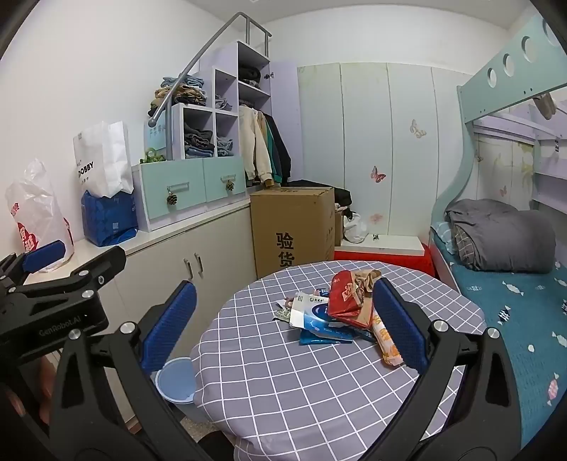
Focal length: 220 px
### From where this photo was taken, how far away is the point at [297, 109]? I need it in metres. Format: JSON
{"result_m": 1.67}

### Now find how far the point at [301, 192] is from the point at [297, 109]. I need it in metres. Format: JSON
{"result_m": 0.89}

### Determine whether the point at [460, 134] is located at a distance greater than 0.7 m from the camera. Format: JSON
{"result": true}

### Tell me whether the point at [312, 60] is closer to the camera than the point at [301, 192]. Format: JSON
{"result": false}

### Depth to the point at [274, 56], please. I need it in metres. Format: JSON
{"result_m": 1.65}

